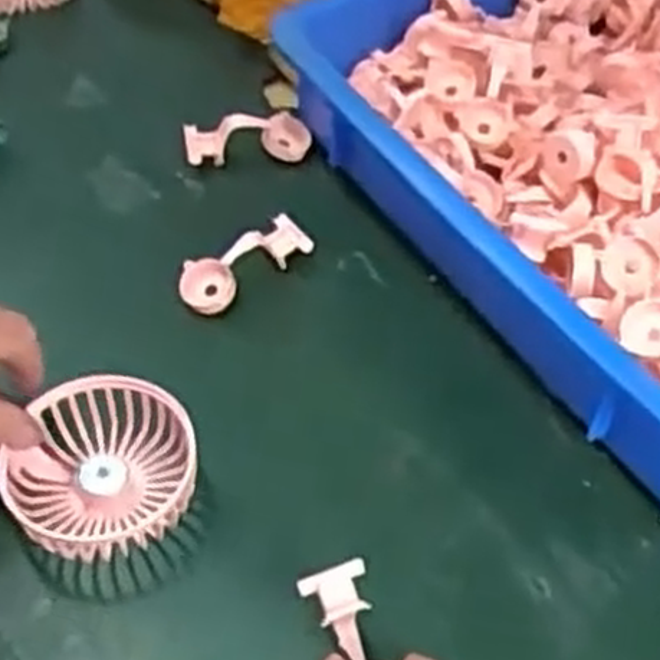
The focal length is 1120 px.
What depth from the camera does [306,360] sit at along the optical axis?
58.7 centimetres

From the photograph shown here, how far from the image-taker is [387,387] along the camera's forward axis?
57.3 centimetres

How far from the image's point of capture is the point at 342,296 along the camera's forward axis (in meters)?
0.615

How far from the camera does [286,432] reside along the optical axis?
56.3 cm

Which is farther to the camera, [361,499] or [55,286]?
[55,286]

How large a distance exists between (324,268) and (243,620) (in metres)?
0.206

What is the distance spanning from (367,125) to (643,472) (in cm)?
23.0

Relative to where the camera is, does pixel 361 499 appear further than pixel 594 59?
No

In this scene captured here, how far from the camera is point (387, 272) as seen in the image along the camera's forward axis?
2.060 ft

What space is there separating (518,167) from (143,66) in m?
0.256

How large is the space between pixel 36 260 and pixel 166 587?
20.2 cm

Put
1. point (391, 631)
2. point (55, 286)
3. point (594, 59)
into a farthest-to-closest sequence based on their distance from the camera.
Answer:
point (594, 59) > point (55, 286) > point (391, 631)

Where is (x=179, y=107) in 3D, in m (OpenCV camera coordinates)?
(-0.092, -0.135, 0.684)

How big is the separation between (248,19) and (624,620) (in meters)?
0.420

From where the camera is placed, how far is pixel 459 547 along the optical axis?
1.716 feet

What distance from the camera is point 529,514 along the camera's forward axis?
533 mm

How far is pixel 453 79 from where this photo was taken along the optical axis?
2.093ft

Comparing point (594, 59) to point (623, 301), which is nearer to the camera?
point (623, 301)

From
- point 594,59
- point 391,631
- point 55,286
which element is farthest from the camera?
point 594,59

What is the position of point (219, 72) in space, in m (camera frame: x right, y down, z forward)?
(-0.070, -0.163, 0.717)

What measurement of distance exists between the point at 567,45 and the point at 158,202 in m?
0.288

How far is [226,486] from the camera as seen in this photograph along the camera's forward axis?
1.806 feet

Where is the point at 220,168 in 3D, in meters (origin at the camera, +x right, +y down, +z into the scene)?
(-0.065, -0.095, 0.666)
